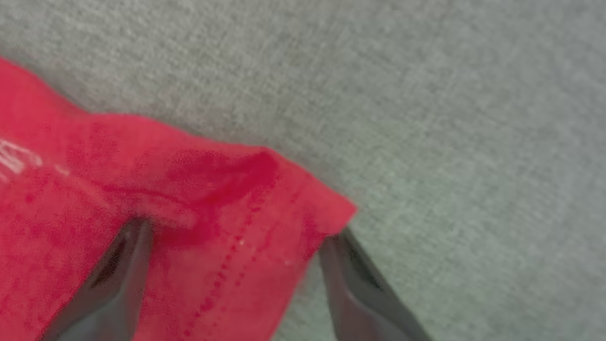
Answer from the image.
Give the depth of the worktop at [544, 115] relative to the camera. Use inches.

4.6 inches

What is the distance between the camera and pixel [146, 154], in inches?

3.4 inches

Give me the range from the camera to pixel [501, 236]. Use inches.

4.6 inches

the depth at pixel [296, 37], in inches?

3.8 inches

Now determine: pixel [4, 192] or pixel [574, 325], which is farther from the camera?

pixel [574, 325]

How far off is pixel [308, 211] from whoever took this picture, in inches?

3.8 inches

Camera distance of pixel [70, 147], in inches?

3.2 inches

